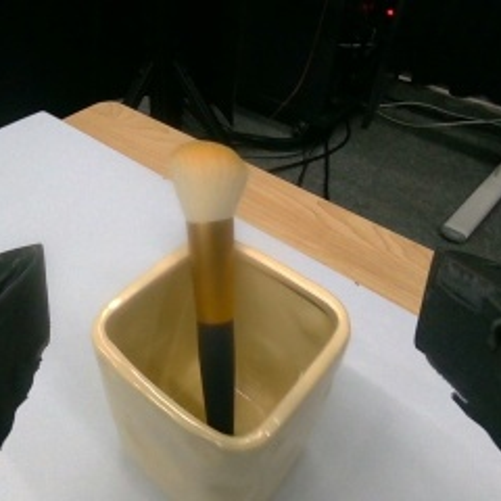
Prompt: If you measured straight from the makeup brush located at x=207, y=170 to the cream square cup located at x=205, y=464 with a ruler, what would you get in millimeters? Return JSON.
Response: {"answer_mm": 108}

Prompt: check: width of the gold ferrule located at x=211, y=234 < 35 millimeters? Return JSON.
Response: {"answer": true}

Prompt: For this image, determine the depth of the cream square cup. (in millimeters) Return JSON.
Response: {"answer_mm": 154}

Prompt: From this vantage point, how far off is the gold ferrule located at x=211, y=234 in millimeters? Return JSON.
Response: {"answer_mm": 190}

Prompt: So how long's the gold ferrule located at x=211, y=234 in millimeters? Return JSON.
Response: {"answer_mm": 45}

